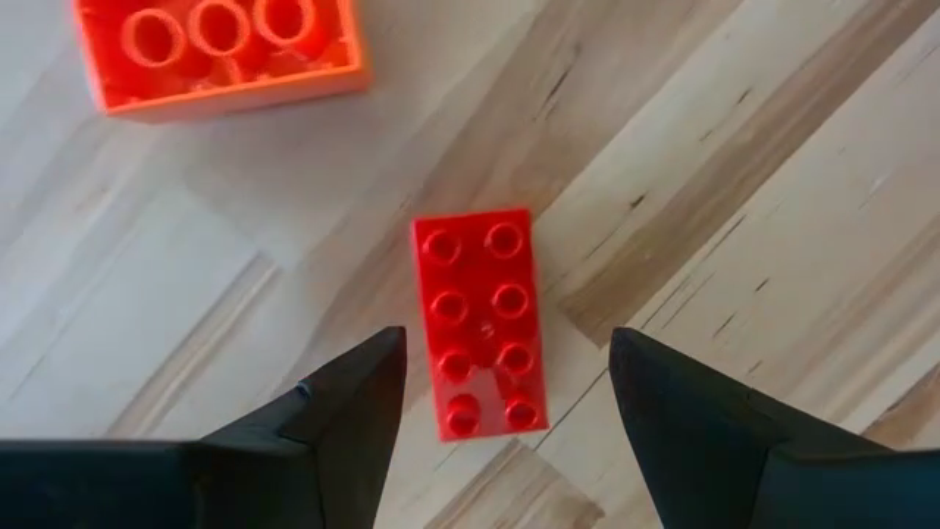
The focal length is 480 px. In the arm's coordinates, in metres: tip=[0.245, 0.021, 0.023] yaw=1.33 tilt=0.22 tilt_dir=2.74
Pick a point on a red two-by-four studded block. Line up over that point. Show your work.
Red two-by-four studded block: at (475, 259)
Where the gripper would land: (509, 331)
Error right in the image ≈ -0.009 m
Error up in the image ≈ 0.019 m
Image right, in the arm's axes = (cos(yaw), sin(yaw)) = (cos(1.33), sin(1.33)) = (0.238, 0.971)
Image up, in the arm's axes = (-sin(yaw), cos(yaw)) = (-0.971, 0.238)
Move = error right × image right + error up × image up = -0.009 × (0.238, 0.971) + 0.019 × (-0.971, 0.238) = (-0.021, -0.004) m
New position = tip + move = (0.245, 0.021) + (-0.021, -0.004) = (0.224, 0.017) m
Length of the move = √((-0.021)² + (-0.004)²) = 0.021 m
Already lined up (within 0.02 m)? 0.021 ≥ 0.02, so no
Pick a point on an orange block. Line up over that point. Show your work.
Orange block: at (191, 58)
Where the gripper would land: (509, 331)
Error right in the image ≈ -0.079 m
Error up in the image ≈ 0.069 m
Image right, in the arm's axes = (cos(yaw), sin(yaw)) = (cos(1.33), sin(1.33)) = (0.238, 0.971)
Image up, in the arm's axes = (-sin(yaw), cos(yaw)) = (-0.971, 0.238)
Move = error right × image right + error up × image up = -0.079 × (0.238, 0.971) + 0.069 × (-0.971, 0.238) = (-0.086, -0.060) m
New position = tip + move = (0.245, 0.021) + (-0.086, -0.060) = (0.159, -0.039) m
Length of the move = √((-0.086)² + (-0.060)²) = 0.105 m
Already lined up (within 0.02 m)? 0.105 ≥ 0.02, so no
